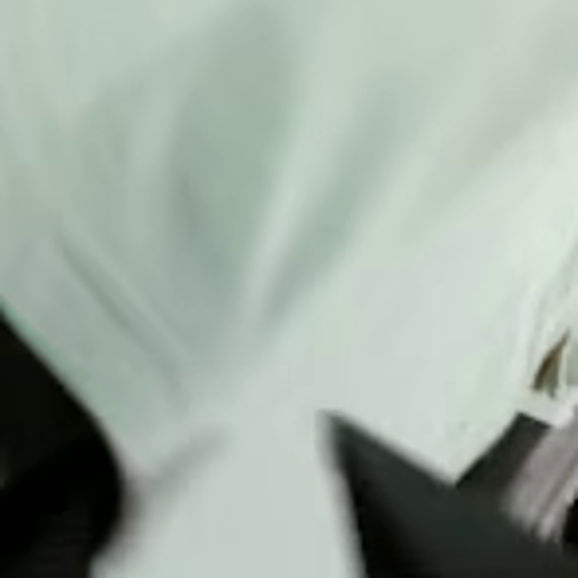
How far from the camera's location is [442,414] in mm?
399

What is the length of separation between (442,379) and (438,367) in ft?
0.036

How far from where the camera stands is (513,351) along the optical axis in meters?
0.468

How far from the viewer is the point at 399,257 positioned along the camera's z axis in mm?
303

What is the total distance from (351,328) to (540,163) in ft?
0.520

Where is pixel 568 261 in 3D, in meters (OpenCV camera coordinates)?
(0.145, -0.014, 0.502)

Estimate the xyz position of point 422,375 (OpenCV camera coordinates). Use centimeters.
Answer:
(5.0, 3.3, 36.0)

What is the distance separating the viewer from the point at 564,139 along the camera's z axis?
42.2 centimetres

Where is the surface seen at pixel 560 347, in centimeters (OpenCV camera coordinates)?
(15.6, 3.4, 55.6)

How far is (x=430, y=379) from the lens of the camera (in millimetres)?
370

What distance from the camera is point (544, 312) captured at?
0.496m

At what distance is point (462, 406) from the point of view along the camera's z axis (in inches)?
16.61

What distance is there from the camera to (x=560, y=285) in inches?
19.83

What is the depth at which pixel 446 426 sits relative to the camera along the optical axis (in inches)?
16.21

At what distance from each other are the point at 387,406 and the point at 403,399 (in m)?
0.015

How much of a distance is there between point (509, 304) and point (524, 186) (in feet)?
0.199
